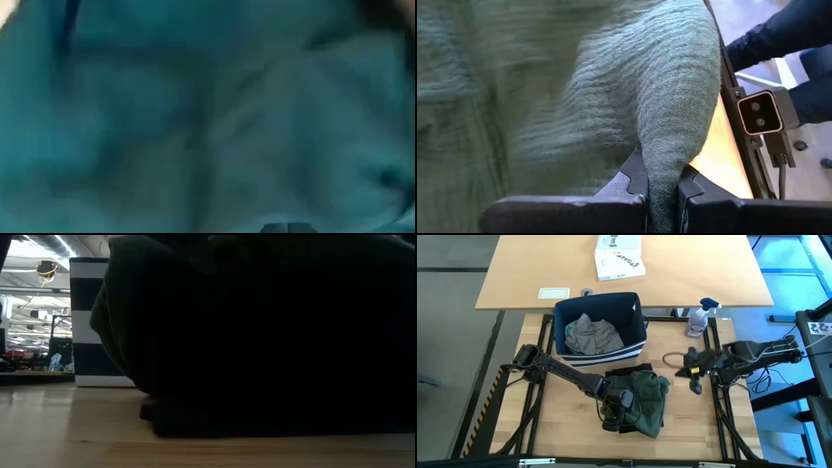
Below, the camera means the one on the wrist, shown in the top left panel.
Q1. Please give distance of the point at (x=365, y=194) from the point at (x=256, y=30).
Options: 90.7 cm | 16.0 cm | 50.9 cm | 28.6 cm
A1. 16.0 cm

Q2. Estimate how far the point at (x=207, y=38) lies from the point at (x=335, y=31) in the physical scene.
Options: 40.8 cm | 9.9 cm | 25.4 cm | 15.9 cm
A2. 9.9 cm

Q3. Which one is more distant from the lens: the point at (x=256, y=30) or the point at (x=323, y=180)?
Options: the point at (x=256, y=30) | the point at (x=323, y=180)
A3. the point at (x=256, y=30)

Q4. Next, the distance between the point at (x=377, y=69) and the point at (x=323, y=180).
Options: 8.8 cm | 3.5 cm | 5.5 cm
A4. 8.8 cm

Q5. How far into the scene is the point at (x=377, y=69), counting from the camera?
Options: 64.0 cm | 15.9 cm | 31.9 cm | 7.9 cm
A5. 31.9 cm

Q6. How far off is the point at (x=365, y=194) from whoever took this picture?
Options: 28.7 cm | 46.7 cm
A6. 28.7 cm

